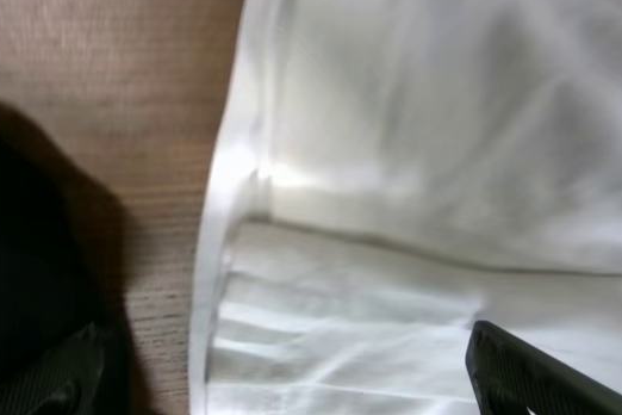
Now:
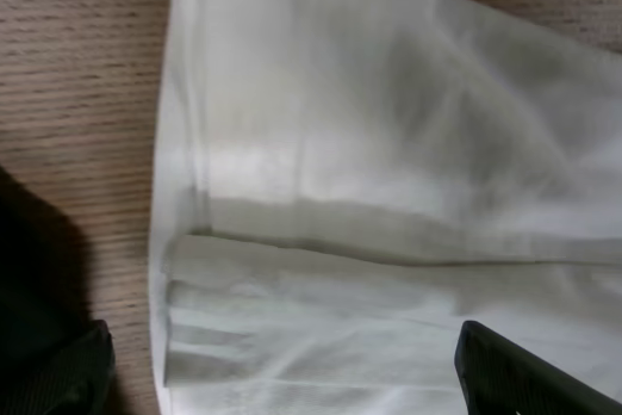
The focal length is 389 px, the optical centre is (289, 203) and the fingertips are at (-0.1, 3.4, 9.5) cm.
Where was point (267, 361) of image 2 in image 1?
[314, 364]
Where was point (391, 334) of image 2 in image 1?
[449, 342]
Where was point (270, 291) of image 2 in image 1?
[331, 289]
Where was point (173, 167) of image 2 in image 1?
[237, 148]
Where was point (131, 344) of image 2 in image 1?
[166, 337]
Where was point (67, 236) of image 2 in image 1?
[111, 217]
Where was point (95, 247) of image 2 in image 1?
[140, 231]
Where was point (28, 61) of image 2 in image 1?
[88, 19]
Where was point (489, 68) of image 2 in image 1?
[589, 59]
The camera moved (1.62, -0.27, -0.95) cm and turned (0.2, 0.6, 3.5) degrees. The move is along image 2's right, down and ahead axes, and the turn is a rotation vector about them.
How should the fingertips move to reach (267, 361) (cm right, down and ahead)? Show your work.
Match in image 1: (314, 364)
Lens distortion: small
Without the rotation = (314, 364) rotated by (-0.2, -0.6, -3.5) degrees = (320, 364)
Disparity in x = 320 - 267 = 53 px
Pixels from centre = 320 - 289 = 31 px
Depth = (focal length * move right - pixels from centre * move ahead) / disparity = (389 * 1.62 - 31 * (-0.95)) / 53 = (630.18 - (-29.45)) / 53 = 659.63 / 53 = 12.4 cm
Right of the camera = (x - centre x) * depth / focal length = (267 - 289) * 12.4 / 389 = -0.7 cm
Down from the camera = (y - centre y) * depth / focal length = (361 - 203) * 12.4 / 389 = 5.0 cm
Offset = (right, down, depth) - fingertips = (-0.7, 5.0, 12.4) - (-0.1, 3.4, 9.5) = (-0.6, 1.6, 2.9) cm
If I closed now, would that point be between the fingertips? no
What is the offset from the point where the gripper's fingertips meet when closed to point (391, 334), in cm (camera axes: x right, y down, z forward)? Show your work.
Match in image 1: (449, 342)
Lens distortion: small
Without the rotation = (449, 342) rotated by (-0.2, -0.6, -3.5) degrees = (453, 333)
Disparity in x = 453 - 391 = 62 px
Pixels from centre = 453 - 289 = 164 px
Depth = (focal length * move right - pixels from centre * move ahead) / disparity = (389 * 1.62 - 164 * (-0.95)) / 62 = (630.18 - (-155.8)) / 62 = 785.98 / 62 = 12.7 cm
Right of the camera = (x - centre x) * depth / focal length = (391 - 289) * 12.7 / 389 = 3.3 cm
Down from the camera = (y - centre y) * depth / focal length = (334 - 203) * 12.7 / 389 = 4.3 cm
Offset = (right, down, depth) - fingertips = (3.3, 4.3, 12.7) - (-0.1, 3.4, 9.5) = (3.4, 0.9, 3.2) cm
If I closed now, would that point be between the fingertips? no
